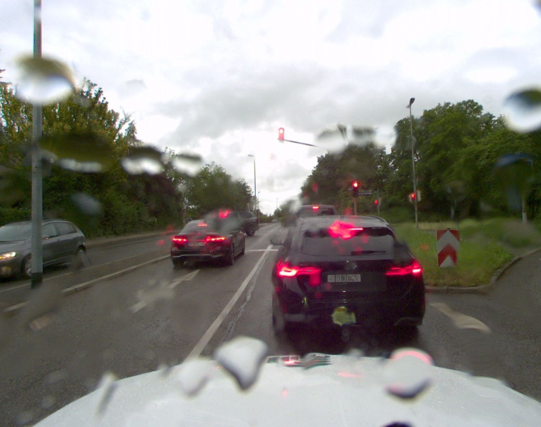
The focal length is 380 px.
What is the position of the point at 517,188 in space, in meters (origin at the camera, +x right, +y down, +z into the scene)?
(12.55, -1.23, 18.58)

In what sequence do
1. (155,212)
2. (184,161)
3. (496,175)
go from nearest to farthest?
(496,175) → (155,212) → (184,161)

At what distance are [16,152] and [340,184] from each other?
5125cm

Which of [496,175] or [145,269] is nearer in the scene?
[145,269]

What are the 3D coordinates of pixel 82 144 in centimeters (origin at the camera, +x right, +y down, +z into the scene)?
(-1253, -460, 2639)

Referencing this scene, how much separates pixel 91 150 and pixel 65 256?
17.4 metres

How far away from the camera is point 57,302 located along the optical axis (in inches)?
286

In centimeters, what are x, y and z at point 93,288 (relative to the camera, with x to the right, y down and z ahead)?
(-382, 161, 857)

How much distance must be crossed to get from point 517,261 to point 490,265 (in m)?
2.47

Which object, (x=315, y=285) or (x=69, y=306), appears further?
(x=69, y=306)

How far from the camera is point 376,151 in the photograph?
58302 mm

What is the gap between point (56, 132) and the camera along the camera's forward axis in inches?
995

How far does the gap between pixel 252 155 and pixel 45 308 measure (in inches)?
1990

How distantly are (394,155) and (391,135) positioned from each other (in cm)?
329

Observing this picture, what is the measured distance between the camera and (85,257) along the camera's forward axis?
13795 millimetres

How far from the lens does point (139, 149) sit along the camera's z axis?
39609mm

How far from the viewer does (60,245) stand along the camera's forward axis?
12.3m

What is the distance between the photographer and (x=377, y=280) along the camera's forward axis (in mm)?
4141

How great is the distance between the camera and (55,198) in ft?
78.8

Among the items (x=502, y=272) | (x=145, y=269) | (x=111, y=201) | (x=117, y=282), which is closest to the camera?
(x=502, y=272)

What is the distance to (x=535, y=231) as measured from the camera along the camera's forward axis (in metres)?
15.0

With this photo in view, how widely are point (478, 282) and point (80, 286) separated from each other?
822 cm
